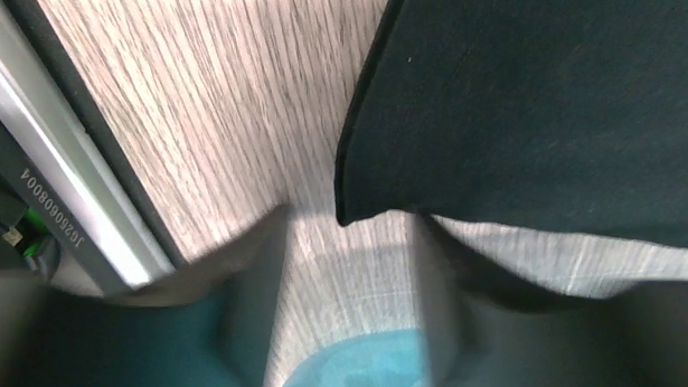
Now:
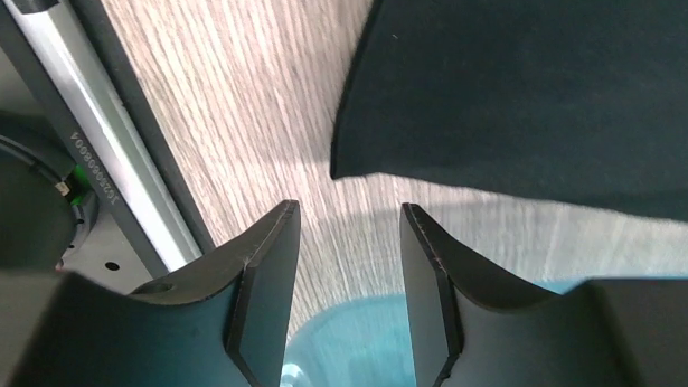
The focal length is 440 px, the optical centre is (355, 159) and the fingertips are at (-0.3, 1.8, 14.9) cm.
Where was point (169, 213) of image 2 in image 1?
[145, 248]
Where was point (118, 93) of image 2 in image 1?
[79, 118]
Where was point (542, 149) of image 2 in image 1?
[572, 179]
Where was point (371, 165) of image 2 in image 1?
[377, 199]
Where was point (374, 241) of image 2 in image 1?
[377, 275]
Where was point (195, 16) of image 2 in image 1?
[164, 33]
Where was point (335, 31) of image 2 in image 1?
[335, 52]
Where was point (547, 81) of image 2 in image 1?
[584, 106]
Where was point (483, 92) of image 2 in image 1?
[510, 120]
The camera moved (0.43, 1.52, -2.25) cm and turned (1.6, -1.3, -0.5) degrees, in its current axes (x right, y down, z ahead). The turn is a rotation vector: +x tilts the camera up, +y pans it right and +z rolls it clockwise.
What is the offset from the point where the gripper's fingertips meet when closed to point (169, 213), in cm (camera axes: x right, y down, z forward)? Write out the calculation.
Match in image 1: (145, 248)
Lens distortion: small
Without the rotation = (145, 248) rotated by (-1.6, 1.3, 0.5) degrees = (155, 258)
Shift in y = 258 − 213 = 45 px
Pixels from centre = 258 − 159 = 99 px
Depth = (focal length × move down − pixels from centre × move ahead) ÷ shift = (440 × 1.52 − 99 × (-2.25)) ÷ 45 = (668.8 − (-222.75)) ÷ 45 = 891.55 ÷ 45 = 19.8 cm
Right of the camera = (x − centre x) × depth ÷ focal length = (169 − 355) × 19.8 ÷ 440 = -8.4 cm
Down from the camera = (y − centre y) × depth ÷ focal length = (213 − 159) × 19.8 ÷ 440 = 2.4 cm
Offset = (right, down, depth) − fingertips = (-8.4, 2.4, 19.8) − (-0.3, 1.8, 14.9) = (-8.1, 0.6, 4.9) cm
If I closed now, would that point be between the fingertips? no
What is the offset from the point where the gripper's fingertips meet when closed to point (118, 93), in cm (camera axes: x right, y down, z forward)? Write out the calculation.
Match in image 1: (79, 118)
Lens distortion: small
Without the rotation = (79, 118) rotated by (-1.6, 1.3, 0.5) degrees = (94, 129)
Shift in y = 129 − 93 = 36 px
Pixels from centre = 129 − 159 = -30 px
Depth = (focal length × move down − pixels from centre × move ahead) ÷ shift = (440 × 1.52 − (-30) × (-2.25)) ÷ 36 = (668.8 − 67.5) ÷ 36 = 601.3 ÷ 36 = 16.7 cm
Right of the camera = (x − centre x) × depth ÷ focal length = (118 − 355) × 16.7 ÷ 440 = -9.0 cm
Down from the camera = (y − centre y) × depth ÷ focal length = (93 − 159) × 16.7 ÷ 440 = -2.5 cm
Offset = (right, down, depth) − fingertips = (-9.0, -2.5, 16.7) − (-0.3, 1.8, 14.9) = (-8.7, -4.3, 1.8) cm
If I closed now, would that point be between the fingertips? no
